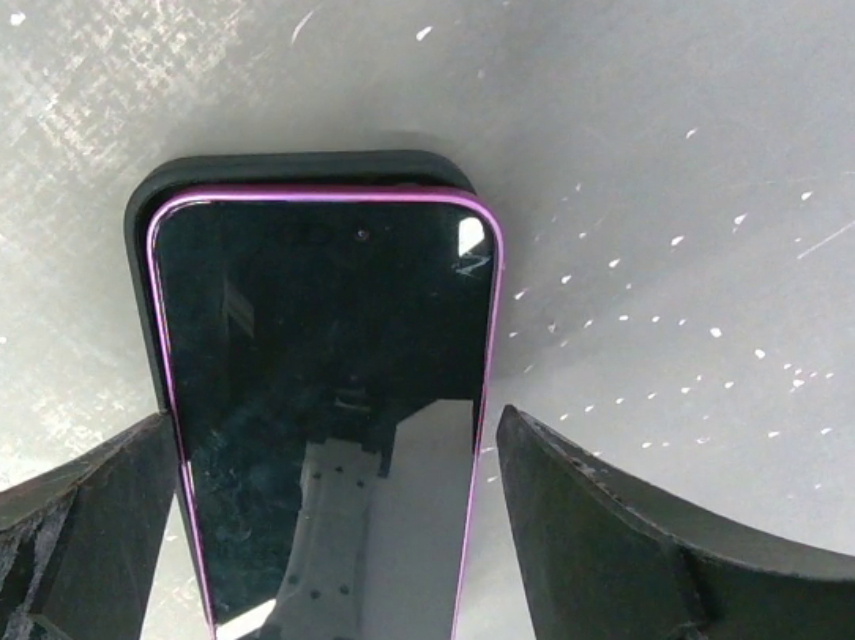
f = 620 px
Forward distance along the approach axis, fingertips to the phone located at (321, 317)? Estimated 7 millimetres.
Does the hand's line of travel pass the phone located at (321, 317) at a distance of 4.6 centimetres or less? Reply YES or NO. YES.
